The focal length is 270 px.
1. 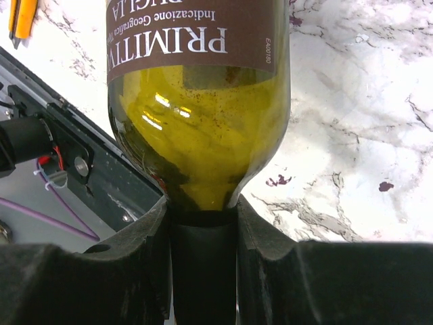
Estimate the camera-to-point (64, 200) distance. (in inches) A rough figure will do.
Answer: ~18 inches
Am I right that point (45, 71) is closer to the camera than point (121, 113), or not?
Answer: no
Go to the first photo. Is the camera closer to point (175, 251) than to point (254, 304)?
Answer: no
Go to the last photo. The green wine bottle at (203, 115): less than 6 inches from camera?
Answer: yes
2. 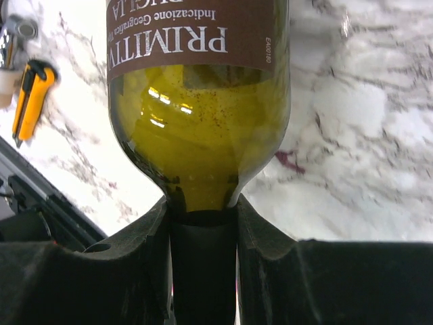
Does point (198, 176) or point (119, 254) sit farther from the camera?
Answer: point (198, 176)
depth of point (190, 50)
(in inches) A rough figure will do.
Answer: ~3 inches
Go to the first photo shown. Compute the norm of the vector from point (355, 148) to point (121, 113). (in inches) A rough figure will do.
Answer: ~7 inches
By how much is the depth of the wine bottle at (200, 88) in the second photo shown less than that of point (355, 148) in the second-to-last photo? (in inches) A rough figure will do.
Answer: 5 inches
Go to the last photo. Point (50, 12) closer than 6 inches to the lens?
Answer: no
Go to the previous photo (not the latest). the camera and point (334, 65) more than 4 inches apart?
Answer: yes
